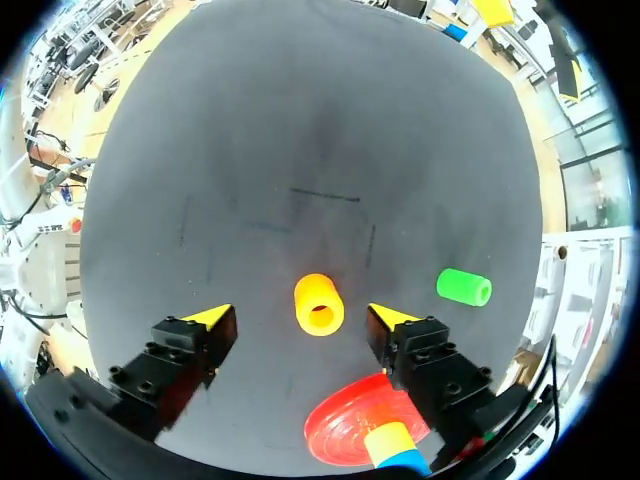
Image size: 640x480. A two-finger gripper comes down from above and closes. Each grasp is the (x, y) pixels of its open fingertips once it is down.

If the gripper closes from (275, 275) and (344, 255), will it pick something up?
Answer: No

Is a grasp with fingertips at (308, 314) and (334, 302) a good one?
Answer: No

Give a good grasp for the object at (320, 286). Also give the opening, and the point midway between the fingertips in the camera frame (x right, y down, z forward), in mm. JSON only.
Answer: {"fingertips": [[282, 306], [352, 290]], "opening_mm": 49, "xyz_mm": [6, 45, 141]}

